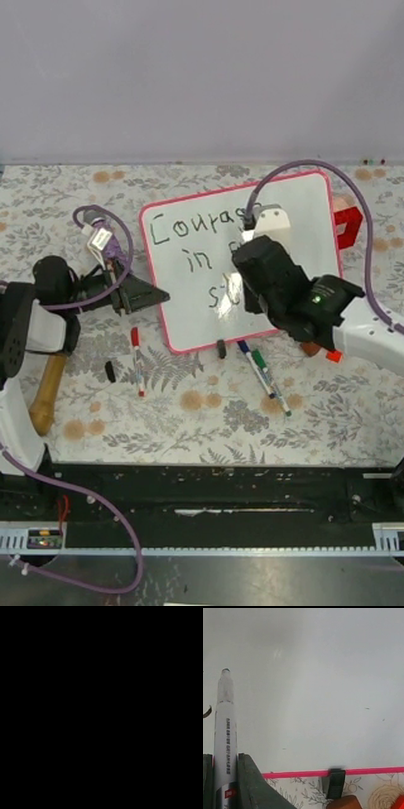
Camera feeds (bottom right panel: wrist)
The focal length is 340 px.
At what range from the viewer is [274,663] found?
23.0 cm

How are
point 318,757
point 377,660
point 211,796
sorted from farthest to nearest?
point 318,757 > point 377,660 > point 211,796

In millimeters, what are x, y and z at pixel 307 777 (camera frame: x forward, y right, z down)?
(327, 3, 65)

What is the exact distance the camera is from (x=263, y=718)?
0.26 metres

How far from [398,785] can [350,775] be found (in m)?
0.05

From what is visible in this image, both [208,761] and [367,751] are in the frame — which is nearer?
[208,761]

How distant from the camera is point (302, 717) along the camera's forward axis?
0.863ft

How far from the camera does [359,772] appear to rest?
12.21 inches

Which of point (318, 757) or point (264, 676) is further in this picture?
point (318, 757)

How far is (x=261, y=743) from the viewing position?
27.2 cm

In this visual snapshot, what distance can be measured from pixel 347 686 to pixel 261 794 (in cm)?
16.6

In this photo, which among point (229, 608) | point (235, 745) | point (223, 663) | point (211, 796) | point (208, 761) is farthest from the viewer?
point (223, 663)

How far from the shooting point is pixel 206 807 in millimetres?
89

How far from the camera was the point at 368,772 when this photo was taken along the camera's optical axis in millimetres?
312

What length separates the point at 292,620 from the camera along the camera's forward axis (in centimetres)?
21.4

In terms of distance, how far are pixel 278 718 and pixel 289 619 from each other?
79 mm

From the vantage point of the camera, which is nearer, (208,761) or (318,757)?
(208,761)

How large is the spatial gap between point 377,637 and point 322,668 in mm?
39

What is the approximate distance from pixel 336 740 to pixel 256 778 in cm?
17.7

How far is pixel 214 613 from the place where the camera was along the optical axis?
0.20m

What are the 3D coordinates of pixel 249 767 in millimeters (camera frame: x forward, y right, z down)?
(123, -20, 21)

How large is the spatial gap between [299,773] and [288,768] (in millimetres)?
11

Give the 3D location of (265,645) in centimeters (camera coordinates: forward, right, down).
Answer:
(22.0, -2.5, -4.1)
